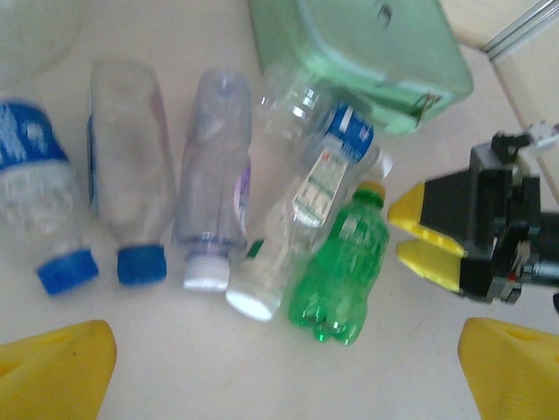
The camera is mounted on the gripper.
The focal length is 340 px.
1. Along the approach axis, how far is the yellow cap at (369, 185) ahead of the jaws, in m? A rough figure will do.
0.25 m.
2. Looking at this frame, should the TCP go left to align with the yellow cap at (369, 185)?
Nope.
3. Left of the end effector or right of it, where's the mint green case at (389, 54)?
Right.
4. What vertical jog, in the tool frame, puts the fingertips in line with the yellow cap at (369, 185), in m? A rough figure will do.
Down 0.06 m.
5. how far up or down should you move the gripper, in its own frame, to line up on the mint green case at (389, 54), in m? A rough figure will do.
Up 0.06 m.
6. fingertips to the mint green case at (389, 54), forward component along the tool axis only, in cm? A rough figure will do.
33 cm.
